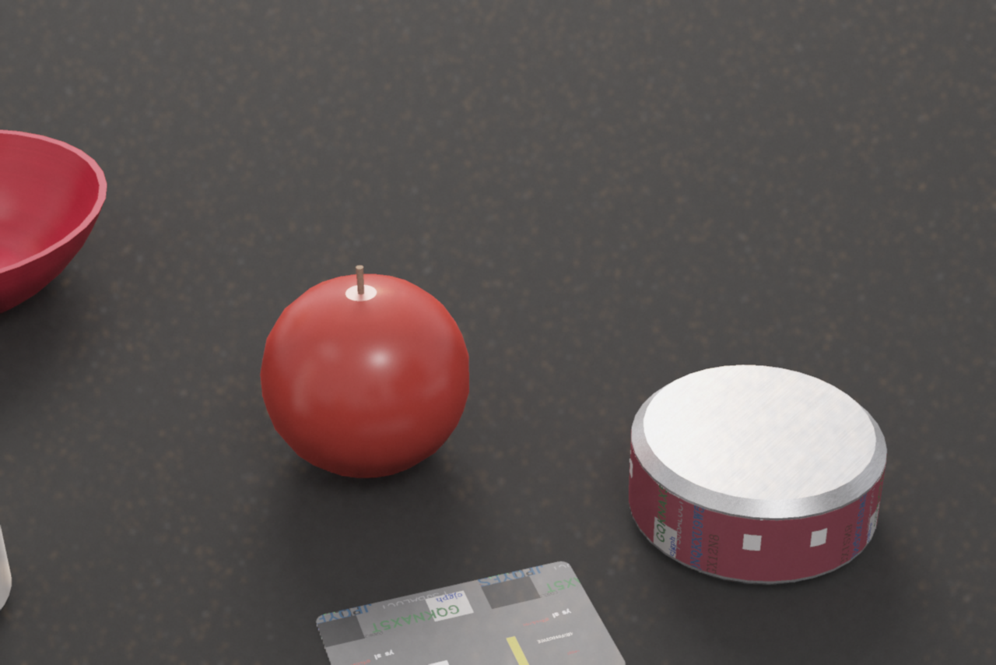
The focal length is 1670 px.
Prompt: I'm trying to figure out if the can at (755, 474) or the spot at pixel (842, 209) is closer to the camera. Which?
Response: The can at (755, 474) is closer to the camera.

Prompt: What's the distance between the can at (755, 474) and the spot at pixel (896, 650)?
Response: Looks like 6.9 centimetres.

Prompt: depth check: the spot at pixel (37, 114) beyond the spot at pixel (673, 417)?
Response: yes

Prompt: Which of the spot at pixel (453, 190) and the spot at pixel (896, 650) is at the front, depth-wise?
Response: The spot at pixel (896, 650) sits closer.

